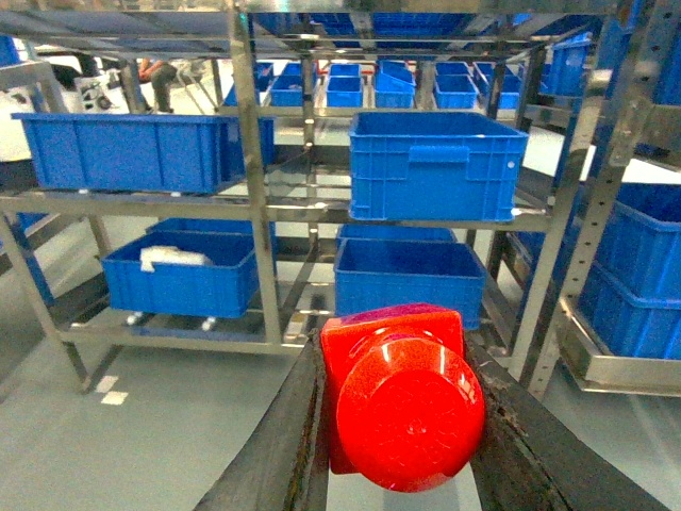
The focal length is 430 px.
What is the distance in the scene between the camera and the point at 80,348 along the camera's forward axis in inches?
60.84

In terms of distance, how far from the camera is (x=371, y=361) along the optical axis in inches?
3.05

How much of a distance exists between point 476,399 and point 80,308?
5.028ft

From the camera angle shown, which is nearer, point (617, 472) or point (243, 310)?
point (617, 472)

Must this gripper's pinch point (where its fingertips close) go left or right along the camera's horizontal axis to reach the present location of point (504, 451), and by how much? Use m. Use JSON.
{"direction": "right", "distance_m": 0.019}

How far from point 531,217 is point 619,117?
250 mm

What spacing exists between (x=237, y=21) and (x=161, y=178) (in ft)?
1.336

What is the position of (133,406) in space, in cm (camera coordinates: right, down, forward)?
(-66.6, 43.5, 133.3)

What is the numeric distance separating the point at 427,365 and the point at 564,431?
0.079ft

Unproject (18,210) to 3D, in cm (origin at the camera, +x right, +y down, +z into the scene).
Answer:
(-78.7, -13.7, 102.3)

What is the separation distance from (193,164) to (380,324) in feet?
3.305

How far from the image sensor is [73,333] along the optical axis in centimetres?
123.9

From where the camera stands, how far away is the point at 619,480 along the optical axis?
0.063 metres

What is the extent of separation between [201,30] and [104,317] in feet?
3.252

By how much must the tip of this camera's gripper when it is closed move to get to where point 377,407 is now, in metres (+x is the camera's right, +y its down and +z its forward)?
(-0.004, 0.001, -0.028)

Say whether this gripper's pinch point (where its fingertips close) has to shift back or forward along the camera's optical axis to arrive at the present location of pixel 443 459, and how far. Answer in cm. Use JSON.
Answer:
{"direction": "back", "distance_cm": 2.7}

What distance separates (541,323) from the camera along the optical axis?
3.791ft

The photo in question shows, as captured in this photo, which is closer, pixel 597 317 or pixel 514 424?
pixel 514 424

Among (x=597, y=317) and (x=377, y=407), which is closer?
(x=377, y=407)

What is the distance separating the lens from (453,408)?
0.072 meters

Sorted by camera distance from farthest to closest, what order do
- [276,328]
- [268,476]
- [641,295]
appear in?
1. [276,328]
2. [641,295]
3. [268,476]

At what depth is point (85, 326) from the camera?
1.254 m

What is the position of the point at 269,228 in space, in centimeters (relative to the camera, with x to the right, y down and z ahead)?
(-17.9, -8.9, 99.4)

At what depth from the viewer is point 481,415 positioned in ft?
0.249

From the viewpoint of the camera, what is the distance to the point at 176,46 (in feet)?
3.861

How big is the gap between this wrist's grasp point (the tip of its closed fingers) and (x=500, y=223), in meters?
0.880

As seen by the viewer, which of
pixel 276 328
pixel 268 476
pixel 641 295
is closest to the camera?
pixel 268 476
